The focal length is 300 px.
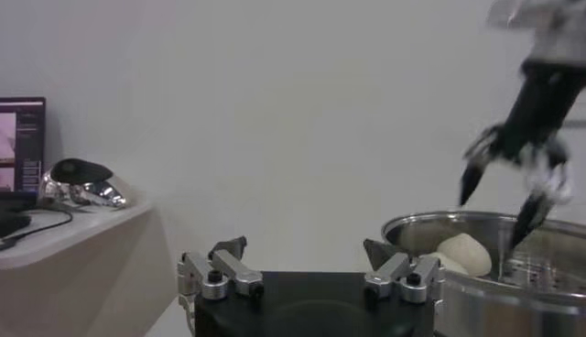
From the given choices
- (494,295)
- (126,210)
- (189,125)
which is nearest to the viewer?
(494,295)

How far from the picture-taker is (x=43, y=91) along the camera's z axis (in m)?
0.746

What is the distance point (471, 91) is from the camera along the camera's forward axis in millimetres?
671

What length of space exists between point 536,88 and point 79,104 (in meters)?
0.900

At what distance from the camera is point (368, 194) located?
2.339 feet

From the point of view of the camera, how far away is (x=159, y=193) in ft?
2.449

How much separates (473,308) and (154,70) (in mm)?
762

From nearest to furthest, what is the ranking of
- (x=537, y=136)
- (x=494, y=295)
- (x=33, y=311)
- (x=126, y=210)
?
(x=494, y=295), (x=537, y=136), (x=126, y=210), (x=33, y=311)

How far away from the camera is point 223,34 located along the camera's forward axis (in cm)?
69.8

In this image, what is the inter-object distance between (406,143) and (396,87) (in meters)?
0.129

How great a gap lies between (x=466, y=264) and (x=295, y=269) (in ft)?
1.364

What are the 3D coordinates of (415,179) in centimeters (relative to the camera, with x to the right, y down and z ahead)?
(28.2, 2.2, 70.2)

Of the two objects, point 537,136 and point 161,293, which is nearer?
point 537,136

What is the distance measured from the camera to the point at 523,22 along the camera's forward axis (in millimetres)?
281

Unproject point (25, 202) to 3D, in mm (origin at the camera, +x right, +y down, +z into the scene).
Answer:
(-637, 78, 705)

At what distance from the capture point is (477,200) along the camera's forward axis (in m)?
0.693

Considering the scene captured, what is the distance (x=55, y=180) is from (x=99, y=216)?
0.530ft

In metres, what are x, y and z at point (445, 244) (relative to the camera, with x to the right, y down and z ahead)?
(0.228, 0.113, 0.452)

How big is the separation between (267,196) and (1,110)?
2.246 feet

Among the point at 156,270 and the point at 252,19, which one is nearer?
the point at 252,19

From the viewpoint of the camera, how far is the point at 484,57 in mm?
661

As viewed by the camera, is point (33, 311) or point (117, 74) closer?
point (117, 74)

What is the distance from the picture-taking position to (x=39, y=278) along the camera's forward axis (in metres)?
0.789
